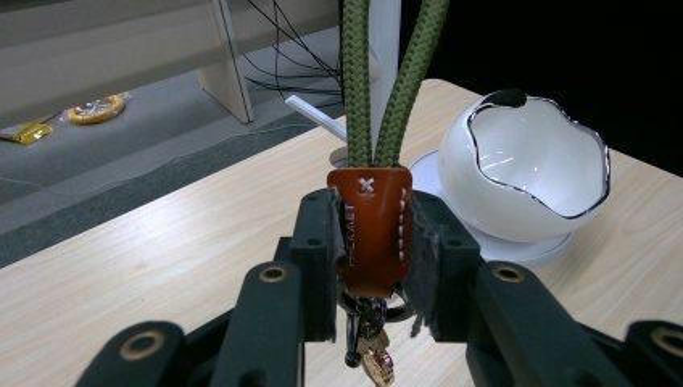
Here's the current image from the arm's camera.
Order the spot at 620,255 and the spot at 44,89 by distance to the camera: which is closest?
That would be the spot at 620,255.
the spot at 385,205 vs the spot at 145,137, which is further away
That's the spot at 145,137.
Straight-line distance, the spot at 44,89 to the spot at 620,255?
1.62 m
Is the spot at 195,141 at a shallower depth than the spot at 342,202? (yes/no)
no
